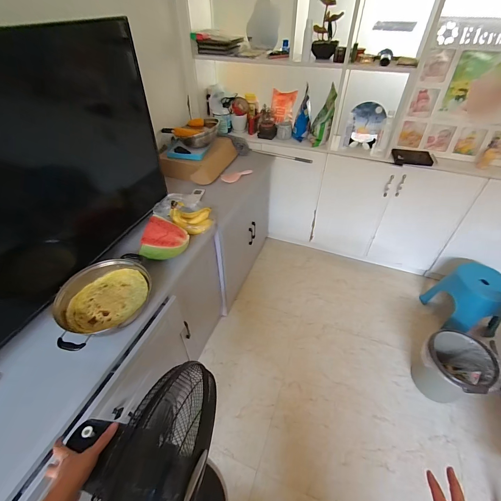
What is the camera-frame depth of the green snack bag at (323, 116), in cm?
156.7
